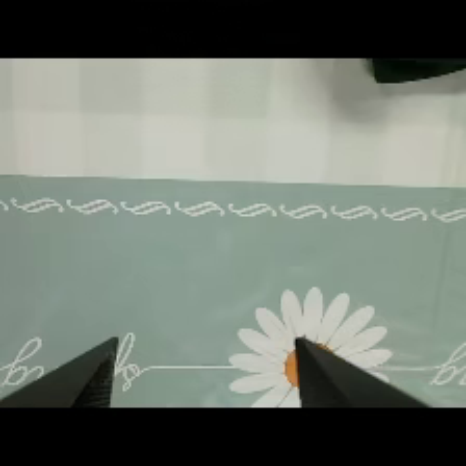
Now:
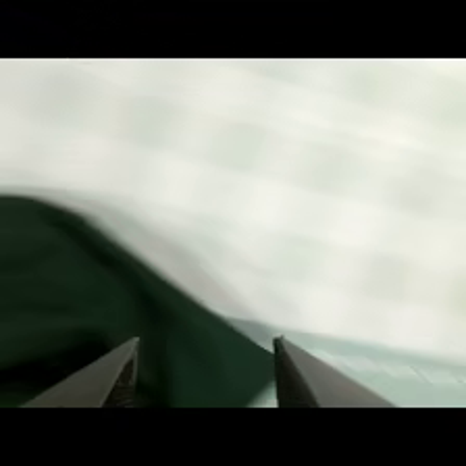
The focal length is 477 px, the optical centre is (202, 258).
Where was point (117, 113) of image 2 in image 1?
out of view
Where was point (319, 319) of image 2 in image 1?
[258, 168]
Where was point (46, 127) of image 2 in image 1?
out of view
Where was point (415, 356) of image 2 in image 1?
[379, 184]
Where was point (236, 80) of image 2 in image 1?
out of view
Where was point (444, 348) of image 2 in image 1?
[411, 166]
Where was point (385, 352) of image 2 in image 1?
[344, 188]
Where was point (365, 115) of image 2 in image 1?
out of view
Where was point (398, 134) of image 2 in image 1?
out of view
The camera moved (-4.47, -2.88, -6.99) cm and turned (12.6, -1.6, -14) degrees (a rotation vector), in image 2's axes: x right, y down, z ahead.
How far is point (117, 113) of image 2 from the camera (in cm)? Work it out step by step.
Match in image 1: out of view, so can't triangulate
Depth ≈ 38.7 cm
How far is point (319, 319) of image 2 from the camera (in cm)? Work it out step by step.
Match in image 1: (258, 168)
Lens distortion: small
Without the rotation = (258, 168) rotated by (-12.6, 1.6, 14) degrees = (278, 290)
Disparity in x = 278 - 319 = -41 px
Pixels from centre = 278 - 202 = 76 px
Depth = (focal length × move right - pixels from centre × move ahead) / disparity = (477 × (-4.47) - 76 × (-6.99)) / (-41) = (-2132.19 - (-531.24)) / (-41) = -1600.95 / (-41) = 39.0 cm
